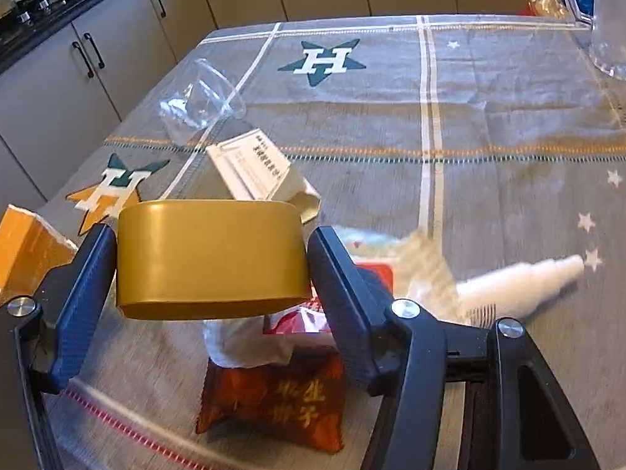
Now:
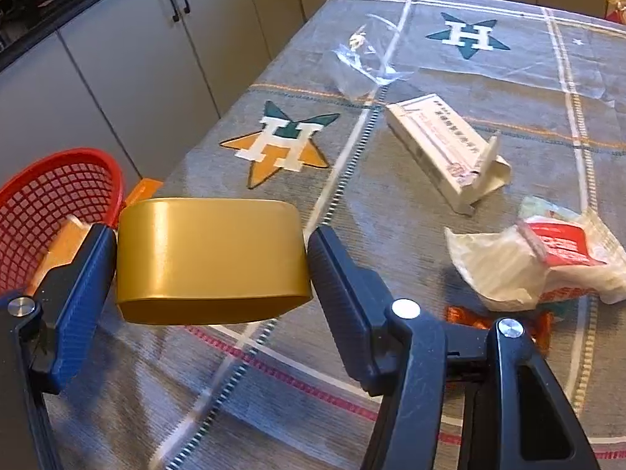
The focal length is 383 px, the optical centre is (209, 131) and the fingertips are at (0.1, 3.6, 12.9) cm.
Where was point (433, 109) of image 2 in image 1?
[252, 145]
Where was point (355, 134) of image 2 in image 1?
[177, 178]
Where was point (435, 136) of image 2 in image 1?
[245, 173]
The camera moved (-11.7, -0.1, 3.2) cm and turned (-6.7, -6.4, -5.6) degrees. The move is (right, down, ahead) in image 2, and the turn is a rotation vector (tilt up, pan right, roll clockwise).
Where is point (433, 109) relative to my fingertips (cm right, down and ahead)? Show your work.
Same point in image 1: (252, 145)
Lens distortion: too large to triangulate
Depth ≈ 28.3 cm
Right of the camera ≈ 18.9 cm
Down from the camera ≈ -1.9 cm
Offset = (right, down, depth) - fingertips = (18.9, -1.9, 28.3) - (0.1, 3.6, 12.9) = (18.8, -5.5, 15.4) cm
Between the fingers? no
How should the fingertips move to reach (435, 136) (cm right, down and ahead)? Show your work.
Same point in image 1: (245, 173)
Lens distortion: too large to triangulate
Depth ≈ 26.2 cm
Right of the camera ≈ 17.6 cm
Down from the camera ≈ 0.4 cm
Offset = (right, down, depth) - fingertips = (17.6, 0.4, 26.2) - (0.1, 3.6, 12.9) = (17.5, -3.2, 13.3) cm
Between the fingers? no
